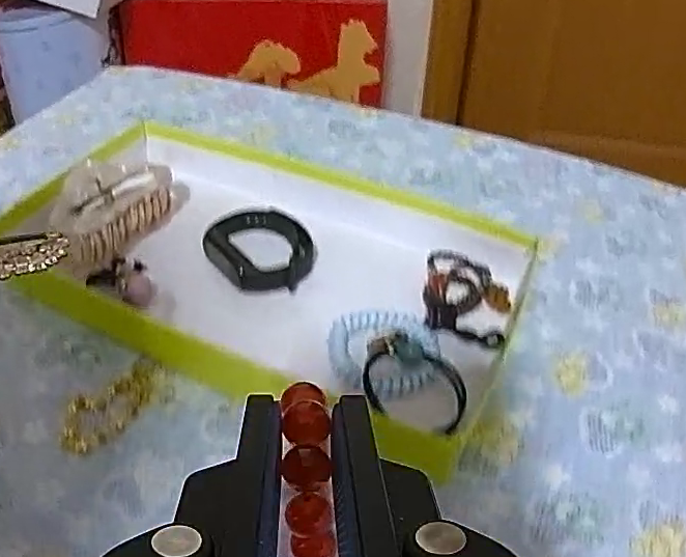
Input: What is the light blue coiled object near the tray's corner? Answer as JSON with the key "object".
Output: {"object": "spiral hair tie"}
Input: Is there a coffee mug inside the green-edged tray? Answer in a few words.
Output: No, there isn't.
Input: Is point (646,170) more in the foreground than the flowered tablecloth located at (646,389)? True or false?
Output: False
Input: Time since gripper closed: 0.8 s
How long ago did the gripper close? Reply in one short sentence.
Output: The gripper closed 0.8 s ago.
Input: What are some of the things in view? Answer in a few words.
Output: Shallow tray, black wristband, hair ties, bead strands, claw clip, patterned tablecloth
